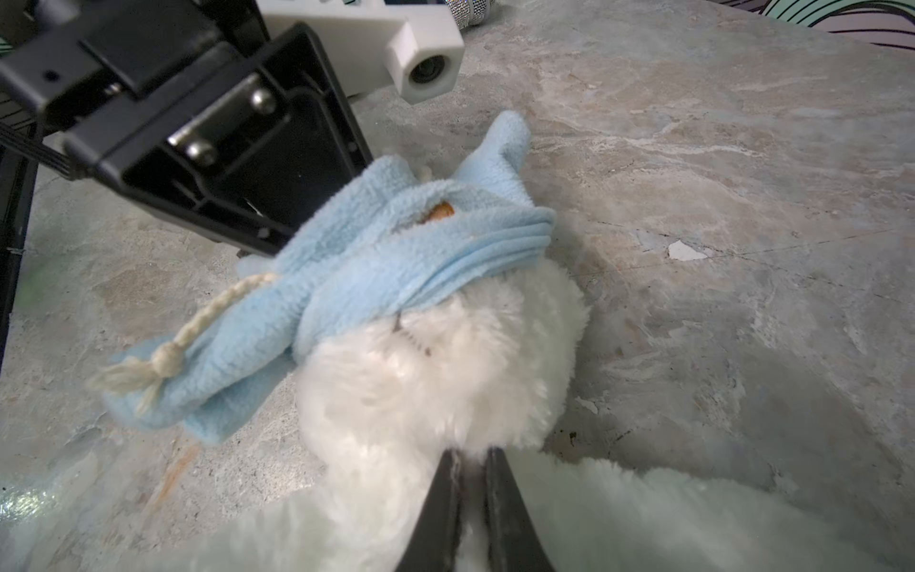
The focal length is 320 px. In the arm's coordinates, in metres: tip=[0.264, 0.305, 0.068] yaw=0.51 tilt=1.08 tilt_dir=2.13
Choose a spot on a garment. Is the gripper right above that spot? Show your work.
Garment: pixel (370, 258)
Going straight down, the gripper lands at: (467, 465)
Offset right in the picture ≈ -0.026 m
Offset up in the picture ≈ 0.049 m
Picture right, in the arm's axes = (cos(yaw), sin(yaw)) = (cos(0.51), sin(0.51)) = (0.873, 0.488)
Picture up, in the arm's axes = (-sin(yaw), cos(yaw)) = (-0.488, 0.873)
Move = offset right × picture right + offset up × picture up = -0.026 × (0.873, 0.488) + 0.049 × (-0.488, 0.873) = (-0.047, 0.030) m
Goal = tip + move = (0.264, 0.305) + (-0.047, 0.030) = (0.217, 0.335) m
Length of the move = √((-0.047)² + 0.030²) = 0.056 m
Lined up (within 0.02 m)? 0.056 ≥ 0.02, so no
